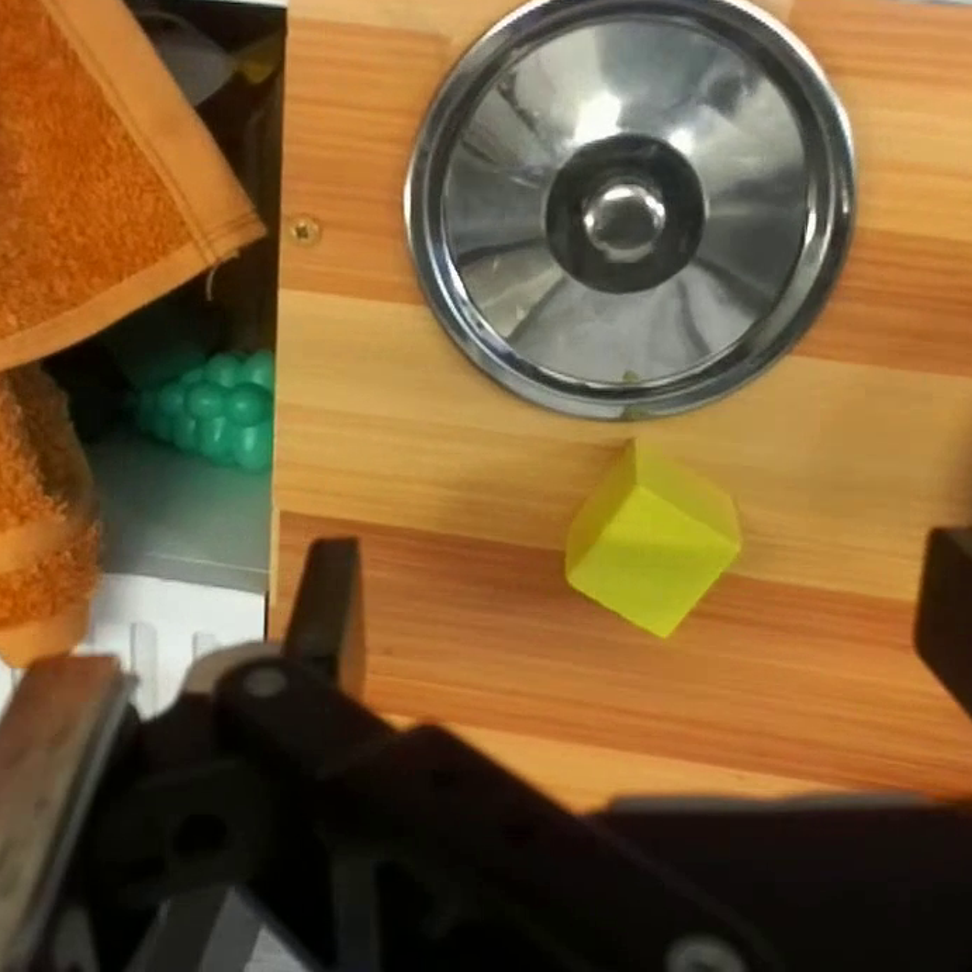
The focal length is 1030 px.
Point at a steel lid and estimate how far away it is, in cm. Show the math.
Position in the image: (720, 114)
Edge pixels: (404, 198), (854, 198)
Apparent size = 854 − 404 = 450 px
True size ≈ 10.0 cm
Distance = focal length × true size ÷ apparent size = 1030 × 10.0 ÷ 450 = 22.9 cm
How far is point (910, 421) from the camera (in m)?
0.246
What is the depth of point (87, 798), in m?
0.092
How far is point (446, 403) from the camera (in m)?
0.260
